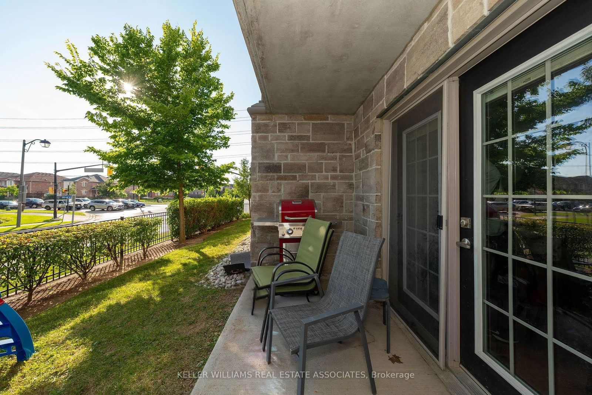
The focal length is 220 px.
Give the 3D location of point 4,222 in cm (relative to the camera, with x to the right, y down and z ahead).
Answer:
(-1597, 138, 1223)

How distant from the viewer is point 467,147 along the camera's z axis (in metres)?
1.49

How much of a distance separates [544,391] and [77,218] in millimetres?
21922

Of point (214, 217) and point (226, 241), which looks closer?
point (226, 241)

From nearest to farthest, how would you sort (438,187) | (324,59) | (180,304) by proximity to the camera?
(438,187) < (324,59) < (180,304)

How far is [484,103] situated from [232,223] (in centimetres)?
1024

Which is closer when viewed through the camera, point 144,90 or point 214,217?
point 144,90

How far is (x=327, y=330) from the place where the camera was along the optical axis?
1592mm

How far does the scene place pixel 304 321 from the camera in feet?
4.25

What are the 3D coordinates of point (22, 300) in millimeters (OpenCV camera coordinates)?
(-3672, 1387, 2996)

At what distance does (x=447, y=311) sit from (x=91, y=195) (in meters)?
58.6

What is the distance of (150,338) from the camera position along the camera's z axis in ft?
6.93

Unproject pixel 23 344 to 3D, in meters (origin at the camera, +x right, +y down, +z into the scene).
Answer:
(-2.23, 1.20, 1.83)

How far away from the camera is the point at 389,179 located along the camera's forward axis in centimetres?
255

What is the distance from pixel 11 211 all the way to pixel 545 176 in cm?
3309

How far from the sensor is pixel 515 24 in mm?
1099

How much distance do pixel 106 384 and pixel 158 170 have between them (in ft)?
17.1

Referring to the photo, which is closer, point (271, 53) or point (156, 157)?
point (271, 53)

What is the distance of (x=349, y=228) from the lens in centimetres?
360

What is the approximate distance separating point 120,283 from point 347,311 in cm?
388

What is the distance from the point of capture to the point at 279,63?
7.08 ft

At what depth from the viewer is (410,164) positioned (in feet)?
7.12

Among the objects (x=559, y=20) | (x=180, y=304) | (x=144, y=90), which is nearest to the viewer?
(x=559, y=20)
